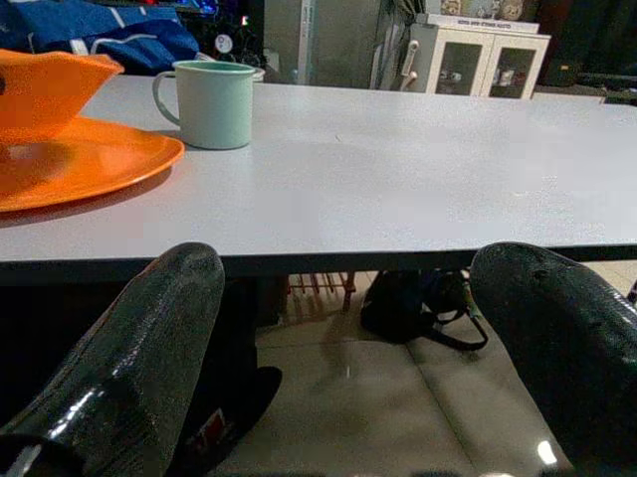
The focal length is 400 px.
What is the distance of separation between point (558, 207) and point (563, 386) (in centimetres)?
35.1

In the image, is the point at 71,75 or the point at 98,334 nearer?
the point at 98,334

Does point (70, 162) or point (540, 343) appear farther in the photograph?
point (70, 162)

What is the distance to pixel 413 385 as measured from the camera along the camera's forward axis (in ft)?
3.536

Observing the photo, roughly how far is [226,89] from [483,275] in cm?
36.2

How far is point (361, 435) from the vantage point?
0.929 metres

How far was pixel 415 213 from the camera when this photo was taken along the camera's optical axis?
1.086 ft

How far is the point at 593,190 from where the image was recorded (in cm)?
41.7

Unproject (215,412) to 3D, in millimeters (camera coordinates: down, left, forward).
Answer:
(356, 202, 797)

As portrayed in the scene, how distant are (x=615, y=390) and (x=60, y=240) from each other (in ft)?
0.911

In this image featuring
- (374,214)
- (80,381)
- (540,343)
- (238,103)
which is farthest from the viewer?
(238,103)

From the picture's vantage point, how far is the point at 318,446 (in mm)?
899

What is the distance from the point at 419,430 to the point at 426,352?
0.886 feet

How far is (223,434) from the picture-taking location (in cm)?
79.1

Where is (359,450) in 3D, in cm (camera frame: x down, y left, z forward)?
(48.5, -9.5, 89.7)

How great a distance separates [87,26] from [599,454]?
3.184ft

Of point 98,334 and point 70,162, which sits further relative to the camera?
point 70,162

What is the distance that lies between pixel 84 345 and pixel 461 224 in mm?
300

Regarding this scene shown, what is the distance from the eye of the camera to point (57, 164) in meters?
0.341

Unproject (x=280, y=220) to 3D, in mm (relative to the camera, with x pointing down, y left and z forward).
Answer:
(-10, 28, 300)

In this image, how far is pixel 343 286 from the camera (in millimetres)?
1435

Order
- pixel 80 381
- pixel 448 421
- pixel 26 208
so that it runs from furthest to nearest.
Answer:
pixel 448 421 → pixel 26 208 → pixel 80 381

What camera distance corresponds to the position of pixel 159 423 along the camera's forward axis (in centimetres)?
6.7
